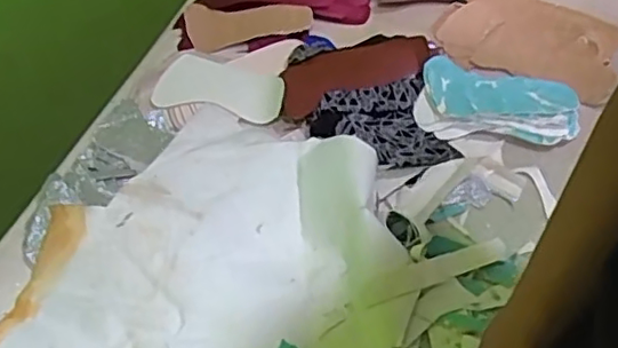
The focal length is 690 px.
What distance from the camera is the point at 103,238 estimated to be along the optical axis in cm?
68.2

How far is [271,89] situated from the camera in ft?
2.64

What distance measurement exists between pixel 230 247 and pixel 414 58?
1.074 feet

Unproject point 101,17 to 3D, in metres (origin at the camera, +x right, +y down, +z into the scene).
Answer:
(-0.394, -0.296, 1.305)

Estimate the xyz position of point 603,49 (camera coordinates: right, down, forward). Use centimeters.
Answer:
(35.3, -14.9, 81.4)

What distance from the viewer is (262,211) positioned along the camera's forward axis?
0.72 metres

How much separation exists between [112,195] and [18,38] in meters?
0.58

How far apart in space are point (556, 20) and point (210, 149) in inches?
18.12

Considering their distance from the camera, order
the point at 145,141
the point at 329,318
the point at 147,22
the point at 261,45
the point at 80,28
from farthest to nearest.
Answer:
1. the point at 147,22
2. the point at 80,28
3. the point at 261,45
4. the point at 145,141
5. the point at 329,318

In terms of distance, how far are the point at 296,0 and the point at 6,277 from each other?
491 millimetres

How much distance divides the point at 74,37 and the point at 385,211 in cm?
82.1

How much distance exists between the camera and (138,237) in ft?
2.22

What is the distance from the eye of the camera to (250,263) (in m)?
0.68

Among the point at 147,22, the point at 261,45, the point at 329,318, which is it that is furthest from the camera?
the point at 147,22

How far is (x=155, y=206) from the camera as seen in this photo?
0.70 meters

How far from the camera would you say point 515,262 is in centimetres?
68.0

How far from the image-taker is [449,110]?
77.6cm

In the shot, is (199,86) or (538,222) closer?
(538,222)

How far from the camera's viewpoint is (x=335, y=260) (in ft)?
2.25

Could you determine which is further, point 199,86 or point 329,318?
point 199,86

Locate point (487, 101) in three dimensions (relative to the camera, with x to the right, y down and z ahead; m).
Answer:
(0.202, -0.082, 0.774)

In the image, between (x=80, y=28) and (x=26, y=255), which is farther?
(x=80, y=28)

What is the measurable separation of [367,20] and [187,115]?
0.28m
